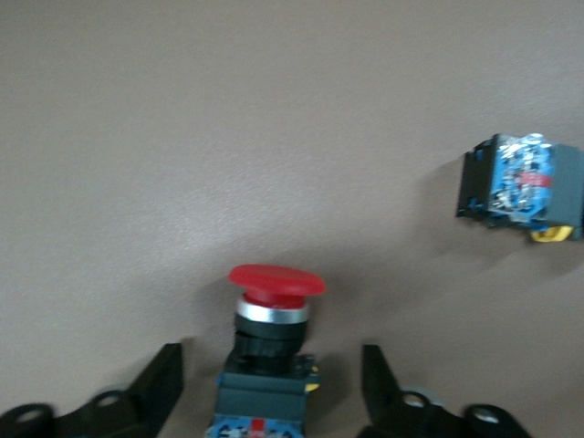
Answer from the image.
Question: Distance of the red button at [275, 333] from the gripper fingertips? Tell me briefly.
Answer: Around 1.6 in to the red button at [275, 333].

